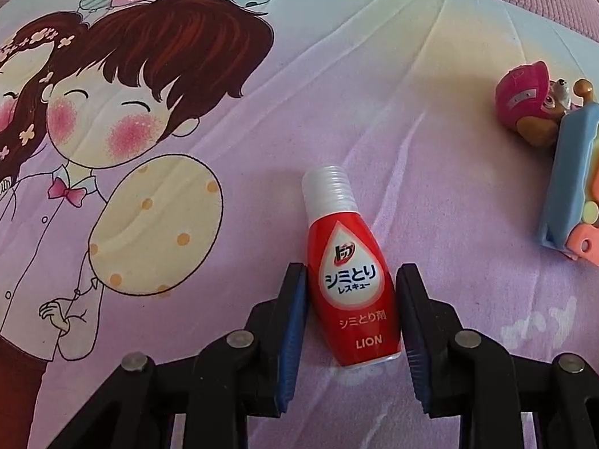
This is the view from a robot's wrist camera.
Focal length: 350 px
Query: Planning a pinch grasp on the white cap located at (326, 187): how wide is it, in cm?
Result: 1.8 cm
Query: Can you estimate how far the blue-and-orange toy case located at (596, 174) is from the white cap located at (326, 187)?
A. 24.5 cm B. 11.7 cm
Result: B. 11.7 cm
